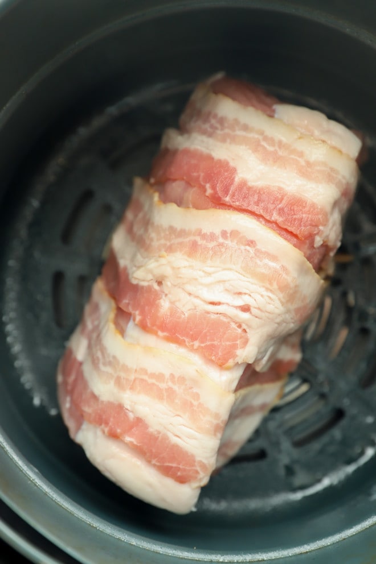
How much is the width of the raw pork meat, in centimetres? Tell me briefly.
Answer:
About 7.7 cm across.
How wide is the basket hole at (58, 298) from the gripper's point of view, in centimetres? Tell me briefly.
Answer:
Looks like 0.5 cm.
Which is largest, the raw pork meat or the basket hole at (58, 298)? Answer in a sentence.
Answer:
my pick is the raw pork meat
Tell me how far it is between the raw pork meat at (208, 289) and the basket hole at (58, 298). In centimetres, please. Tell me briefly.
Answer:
10.6 cm
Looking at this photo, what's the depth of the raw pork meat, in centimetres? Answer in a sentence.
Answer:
It's about 31.3 cm away.
